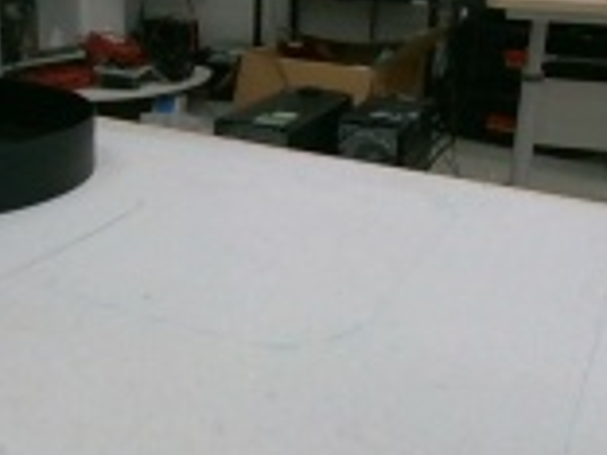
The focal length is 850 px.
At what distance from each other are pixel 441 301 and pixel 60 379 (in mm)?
136

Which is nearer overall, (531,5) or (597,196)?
(531,5)

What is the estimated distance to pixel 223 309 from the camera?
0.962 feet

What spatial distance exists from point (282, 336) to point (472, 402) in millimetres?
66

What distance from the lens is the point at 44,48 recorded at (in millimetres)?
3055

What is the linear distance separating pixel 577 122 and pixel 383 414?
1710 mm

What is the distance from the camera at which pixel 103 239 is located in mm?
349

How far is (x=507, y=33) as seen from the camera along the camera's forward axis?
8.947 feet

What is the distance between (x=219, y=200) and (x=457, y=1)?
253.1 centimetres

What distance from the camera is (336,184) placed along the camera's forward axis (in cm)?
42.4

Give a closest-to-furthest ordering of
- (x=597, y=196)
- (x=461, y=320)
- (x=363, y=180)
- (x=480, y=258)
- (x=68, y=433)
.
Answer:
(x=68, y=433)
(x=461, y=320)
(x=480, y=258)
(x=363, y=180)
(x=597, y=196)

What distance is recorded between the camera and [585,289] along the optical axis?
0.32 m

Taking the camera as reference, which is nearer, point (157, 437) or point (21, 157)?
point (157, 437)

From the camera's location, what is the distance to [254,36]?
331.9 centimetres

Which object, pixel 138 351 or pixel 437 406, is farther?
pixel 138 351

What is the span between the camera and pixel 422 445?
22.5 centimetres

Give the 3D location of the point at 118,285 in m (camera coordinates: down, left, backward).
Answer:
(0.021, 0.068, -0.307)

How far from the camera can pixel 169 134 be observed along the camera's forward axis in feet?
1.65

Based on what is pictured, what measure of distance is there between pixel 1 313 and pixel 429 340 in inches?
5.67

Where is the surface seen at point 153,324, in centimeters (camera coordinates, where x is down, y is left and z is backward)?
(3.2, 5.0, -28.1)

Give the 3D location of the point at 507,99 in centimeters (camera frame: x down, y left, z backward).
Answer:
(-42.3, -66.8, -280.0)

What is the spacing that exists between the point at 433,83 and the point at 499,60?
0.24 meters

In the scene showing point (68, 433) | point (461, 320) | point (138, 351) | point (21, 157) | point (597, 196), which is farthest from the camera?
point (597, 196)
